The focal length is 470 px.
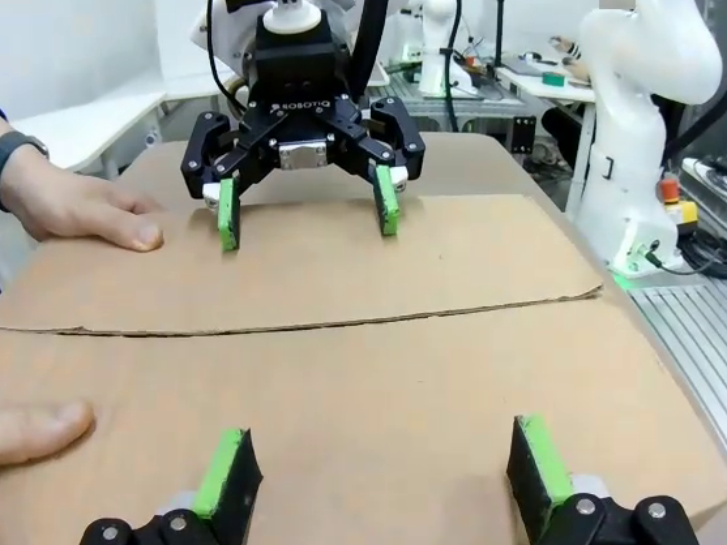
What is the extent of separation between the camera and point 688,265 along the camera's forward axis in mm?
671

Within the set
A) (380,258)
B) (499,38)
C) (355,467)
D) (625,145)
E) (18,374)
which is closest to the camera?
(355,467)

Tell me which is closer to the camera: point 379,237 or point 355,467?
point 355,467

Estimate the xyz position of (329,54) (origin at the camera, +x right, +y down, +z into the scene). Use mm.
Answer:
(-20, -138, 277)

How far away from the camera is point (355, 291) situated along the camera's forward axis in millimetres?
236

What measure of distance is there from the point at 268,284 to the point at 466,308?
10.1 cm

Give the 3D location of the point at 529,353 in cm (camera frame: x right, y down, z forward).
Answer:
(6.9, 3.3, 18.6)

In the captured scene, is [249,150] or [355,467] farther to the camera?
[249,150]

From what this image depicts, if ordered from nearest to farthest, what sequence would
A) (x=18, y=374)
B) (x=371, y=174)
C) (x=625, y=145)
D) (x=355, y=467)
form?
(x=355, y=467) < (x=18, y=374) < (x=371, y=174) < (x=625, y=145)

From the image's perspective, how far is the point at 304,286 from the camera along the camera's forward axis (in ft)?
0.79

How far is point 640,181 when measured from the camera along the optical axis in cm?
60.1

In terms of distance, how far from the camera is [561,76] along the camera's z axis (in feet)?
5.29

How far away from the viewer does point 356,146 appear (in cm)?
29.1

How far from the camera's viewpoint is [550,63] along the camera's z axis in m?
1.97

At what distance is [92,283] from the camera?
0.798 feet

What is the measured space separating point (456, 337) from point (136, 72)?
2785 mm

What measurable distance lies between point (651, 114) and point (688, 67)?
149mm

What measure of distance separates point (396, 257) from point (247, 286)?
0.08 metres

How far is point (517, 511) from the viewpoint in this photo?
0.13m

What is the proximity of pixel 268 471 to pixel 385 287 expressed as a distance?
0.12 metres

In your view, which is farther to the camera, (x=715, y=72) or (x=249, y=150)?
(x=715, y=72)

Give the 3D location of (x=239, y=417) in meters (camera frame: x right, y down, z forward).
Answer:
(-0.044, 0.052, 0.161)

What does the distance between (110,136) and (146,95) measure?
0.36m
